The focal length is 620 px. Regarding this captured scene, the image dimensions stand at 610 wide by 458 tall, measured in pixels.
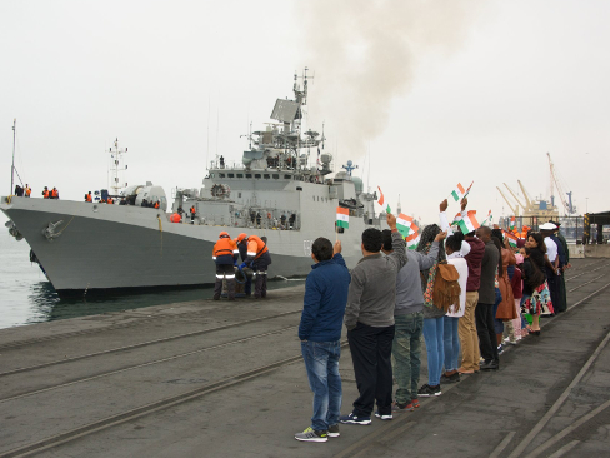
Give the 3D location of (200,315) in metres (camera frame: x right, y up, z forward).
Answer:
(-2.08, -1.73, 12.24)

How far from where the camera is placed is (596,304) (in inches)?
578

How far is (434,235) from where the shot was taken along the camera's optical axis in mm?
6363

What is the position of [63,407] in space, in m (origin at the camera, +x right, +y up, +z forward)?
(-2.24, -1.65, 5.62)

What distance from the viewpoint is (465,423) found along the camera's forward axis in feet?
17.3

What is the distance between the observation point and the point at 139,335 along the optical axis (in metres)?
9.83

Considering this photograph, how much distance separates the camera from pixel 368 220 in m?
39.8

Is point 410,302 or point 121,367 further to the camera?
point 121,367

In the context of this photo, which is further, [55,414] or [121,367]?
[121,367]

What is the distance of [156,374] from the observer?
23.1 ft

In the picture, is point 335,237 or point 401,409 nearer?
point 401,409

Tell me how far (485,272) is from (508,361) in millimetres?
1432

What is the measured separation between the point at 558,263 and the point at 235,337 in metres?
6.42

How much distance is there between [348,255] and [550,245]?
2539 centimetres

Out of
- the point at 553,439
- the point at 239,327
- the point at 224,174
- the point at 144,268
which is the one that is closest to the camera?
the point at 553,439

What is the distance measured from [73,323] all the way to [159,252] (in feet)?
41.1

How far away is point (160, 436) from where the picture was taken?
482 cm

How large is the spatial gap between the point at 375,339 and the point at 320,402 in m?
0.70

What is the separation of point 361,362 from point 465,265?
78.7 inches

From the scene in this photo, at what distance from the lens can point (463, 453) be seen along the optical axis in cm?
452

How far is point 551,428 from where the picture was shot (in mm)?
5088

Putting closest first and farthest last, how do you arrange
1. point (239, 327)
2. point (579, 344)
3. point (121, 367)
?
point (121, 367) → point (579, 344) → point (239, 327)

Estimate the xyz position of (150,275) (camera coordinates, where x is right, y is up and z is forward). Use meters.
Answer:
(-5.99, -1.82, 23.76)
